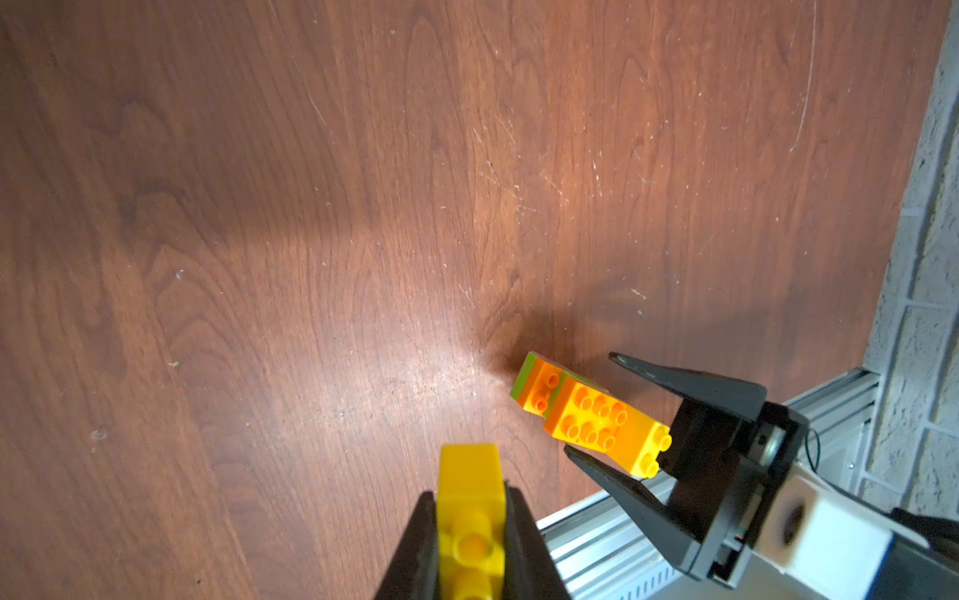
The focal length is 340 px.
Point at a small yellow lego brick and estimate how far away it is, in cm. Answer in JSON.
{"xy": [471, 494], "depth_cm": 7.2}
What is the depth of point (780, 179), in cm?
32.1
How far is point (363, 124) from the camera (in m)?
0.179
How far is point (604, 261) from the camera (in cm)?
26.1
